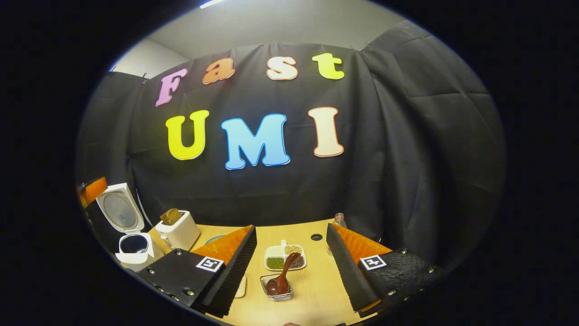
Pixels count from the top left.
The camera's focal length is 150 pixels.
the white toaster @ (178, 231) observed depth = 0.443 meters
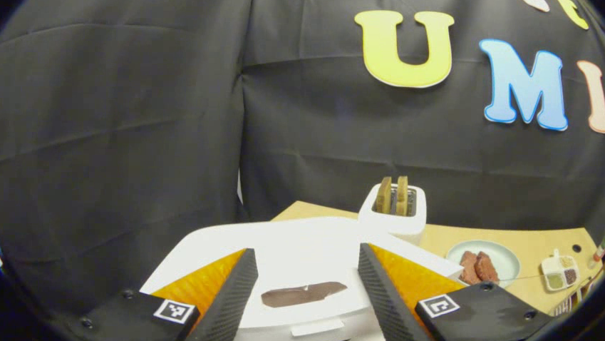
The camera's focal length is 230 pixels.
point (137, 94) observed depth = 0.544 meters
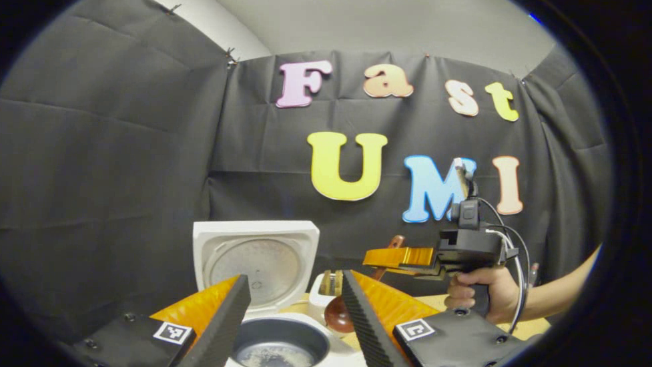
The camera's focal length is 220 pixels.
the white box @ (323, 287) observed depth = 0.572 meters
